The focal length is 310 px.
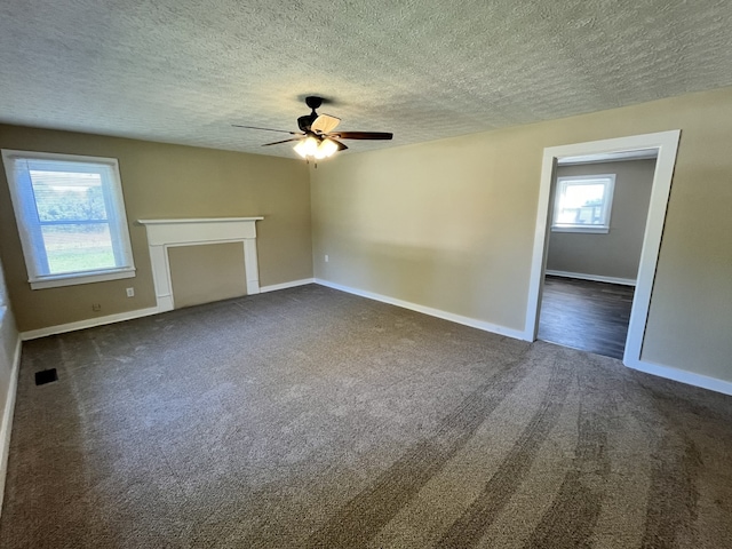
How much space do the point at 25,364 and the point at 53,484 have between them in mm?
2009

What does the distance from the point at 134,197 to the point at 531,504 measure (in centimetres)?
495

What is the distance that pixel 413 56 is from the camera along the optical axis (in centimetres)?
178

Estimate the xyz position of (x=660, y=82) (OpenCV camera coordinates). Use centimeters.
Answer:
(200, -130, 213)

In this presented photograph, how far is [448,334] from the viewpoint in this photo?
3672mm

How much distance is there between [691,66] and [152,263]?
217 inches

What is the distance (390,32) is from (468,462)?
2352 millimetres

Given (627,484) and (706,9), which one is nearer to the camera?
(706,9)

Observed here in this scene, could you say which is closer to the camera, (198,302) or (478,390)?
(478,390)

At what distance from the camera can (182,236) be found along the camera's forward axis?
4.43m

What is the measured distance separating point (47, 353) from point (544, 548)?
14.3ft

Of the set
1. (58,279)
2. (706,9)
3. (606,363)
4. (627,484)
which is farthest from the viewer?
(58,279)

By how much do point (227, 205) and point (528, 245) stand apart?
13.9ft

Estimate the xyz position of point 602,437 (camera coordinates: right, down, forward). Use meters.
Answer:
(1.53, 1.05, 2.03)

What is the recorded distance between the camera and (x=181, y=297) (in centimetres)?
455

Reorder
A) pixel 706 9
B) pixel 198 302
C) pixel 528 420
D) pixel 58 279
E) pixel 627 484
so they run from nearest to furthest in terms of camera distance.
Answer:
1. pixel 706 9
2. pixel 627 484
3. pixel 528 420
4. pixel 58 279
5. pixel 198 302

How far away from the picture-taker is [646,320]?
9.09ft

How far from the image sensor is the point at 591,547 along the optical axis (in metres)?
1.36

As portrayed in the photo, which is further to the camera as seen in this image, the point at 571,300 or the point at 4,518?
the point at 571,300

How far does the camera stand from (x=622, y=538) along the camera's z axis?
4.60 ft

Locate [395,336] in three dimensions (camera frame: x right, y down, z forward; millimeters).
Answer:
(336, 718, 3611)

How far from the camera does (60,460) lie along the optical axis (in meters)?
1.84

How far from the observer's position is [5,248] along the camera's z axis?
325cm
